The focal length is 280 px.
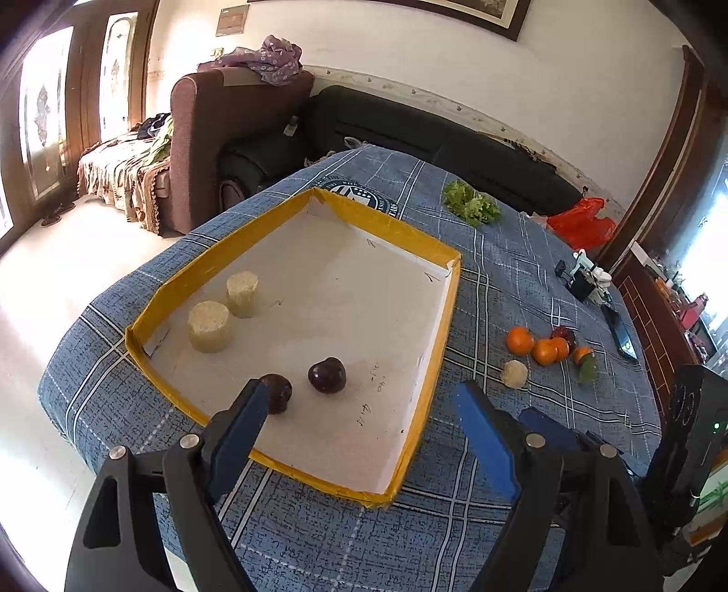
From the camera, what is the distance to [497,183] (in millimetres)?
1324

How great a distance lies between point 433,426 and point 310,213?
1.025ft

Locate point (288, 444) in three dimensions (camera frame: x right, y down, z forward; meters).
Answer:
(-0.054, 0.100, 0.181)

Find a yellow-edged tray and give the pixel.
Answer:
[448, 292]

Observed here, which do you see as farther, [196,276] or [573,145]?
[573,145]

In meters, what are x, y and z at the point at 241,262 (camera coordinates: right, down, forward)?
(-0.131, -0.047, 0.282)

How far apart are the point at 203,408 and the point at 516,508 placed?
8.13 inches

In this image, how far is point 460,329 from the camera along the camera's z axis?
0.315 meters

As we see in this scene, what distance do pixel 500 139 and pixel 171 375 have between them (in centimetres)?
185.4

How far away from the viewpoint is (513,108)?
1187mm

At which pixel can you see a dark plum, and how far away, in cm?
(563,334), 34.2 cm

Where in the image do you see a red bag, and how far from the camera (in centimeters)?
(582, 222), 95.6 centimeters

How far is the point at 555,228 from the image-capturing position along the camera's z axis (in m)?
1.094

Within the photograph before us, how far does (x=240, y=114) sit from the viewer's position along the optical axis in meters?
1.038

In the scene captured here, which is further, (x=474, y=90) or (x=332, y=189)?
(x=474, y=90)

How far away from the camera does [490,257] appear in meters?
0.446

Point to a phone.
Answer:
[621, 332]

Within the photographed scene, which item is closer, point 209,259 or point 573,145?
point 209,259

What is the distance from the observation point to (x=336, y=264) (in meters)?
0.329

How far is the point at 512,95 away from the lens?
44.63 inches

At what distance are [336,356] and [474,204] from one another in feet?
1.614
